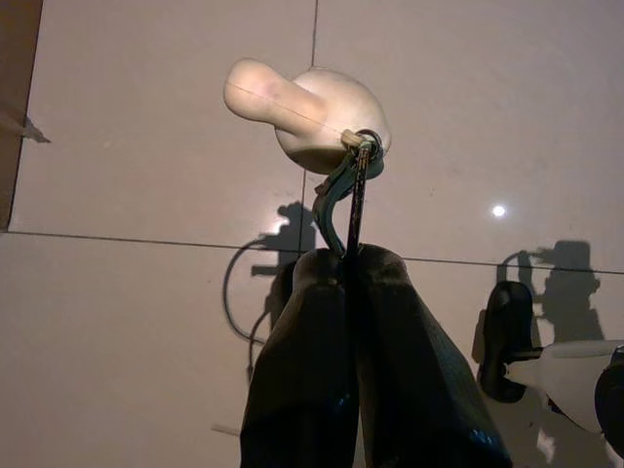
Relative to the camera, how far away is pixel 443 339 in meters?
0.067

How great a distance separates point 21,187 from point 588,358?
0.765 m

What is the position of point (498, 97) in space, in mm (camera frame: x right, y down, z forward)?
(299, -227, 645)

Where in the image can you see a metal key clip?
(342, 190)

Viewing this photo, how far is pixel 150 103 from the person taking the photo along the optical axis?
1.955 ft

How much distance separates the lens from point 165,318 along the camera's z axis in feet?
1.967

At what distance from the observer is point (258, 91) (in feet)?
0.346

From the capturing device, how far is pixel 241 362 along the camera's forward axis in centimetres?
60.7

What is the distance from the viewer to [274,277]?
61.5 cm

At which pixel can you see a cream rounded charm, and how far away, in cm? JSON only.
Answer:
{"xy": [318, 112], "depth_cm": 10.8}

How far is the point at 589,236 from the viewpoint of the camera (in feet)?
2.158

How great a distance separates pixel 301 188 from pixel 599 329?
0.549m

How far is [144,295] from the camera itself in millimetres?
599

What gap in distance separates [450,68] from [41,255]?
2.284 feet

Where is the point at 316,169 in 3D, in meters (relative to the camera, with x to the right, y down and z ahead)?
(0.000, -0.020, 0.121)

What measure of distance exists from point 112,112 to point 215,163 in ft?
0.564
